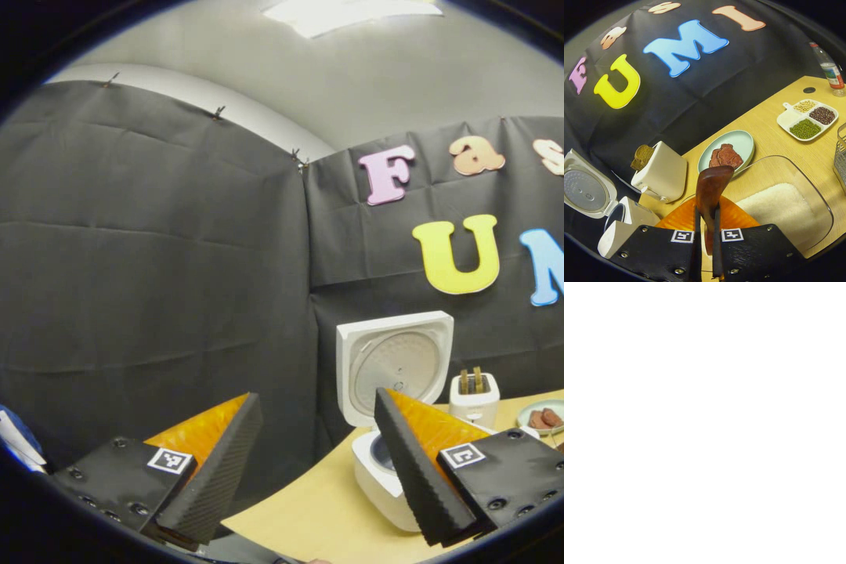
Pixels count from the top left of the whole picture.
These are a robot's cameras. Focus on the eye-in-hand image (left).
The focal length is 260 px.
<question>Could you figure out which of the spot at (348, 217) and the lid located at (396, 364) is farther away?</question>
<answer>spot at (348, 217)</answer>
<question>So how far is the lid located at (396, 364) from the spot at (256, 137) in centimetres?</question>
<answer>132.9</answer>
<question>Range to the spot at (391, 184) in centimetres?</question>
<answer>101.7</answer>
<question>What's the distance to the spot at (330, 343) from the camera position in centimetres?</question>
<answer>113.6</answer>
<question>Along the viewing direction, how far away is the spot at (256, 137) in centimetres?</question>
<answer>113.1</answer>
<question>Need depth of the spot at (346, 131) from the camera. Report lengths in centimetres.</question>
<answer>259.7</answer>
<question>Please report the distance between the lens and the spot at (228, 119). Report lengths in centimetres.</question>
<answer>97.2</answer>
